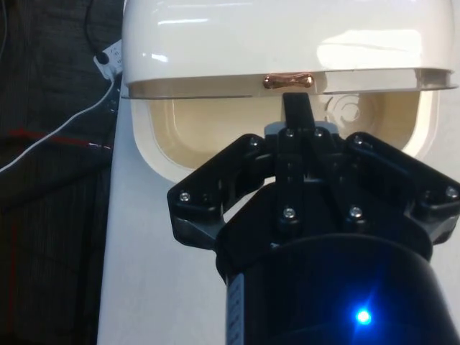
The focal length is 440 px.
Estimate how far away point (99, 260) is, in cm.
157.1
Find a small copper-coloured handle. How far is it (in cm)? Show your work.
Position in the image: (278, 80)
Edge pixels: (264, 81), (313, 79)
Size in pixels = sqrt((313 - 264)^2 + (81 - 79)^2) = 49 px
Physical size: about 4.2 cm
Depth = focal length * physical size / size in pixels = 440 * 4.2 / 49 = 37.7 cm
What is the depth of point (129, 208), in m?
0.694
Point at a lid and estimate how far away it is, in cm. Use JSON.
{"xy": [189, 48], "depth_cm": 37.8}
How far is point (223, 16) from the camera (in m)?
0.374
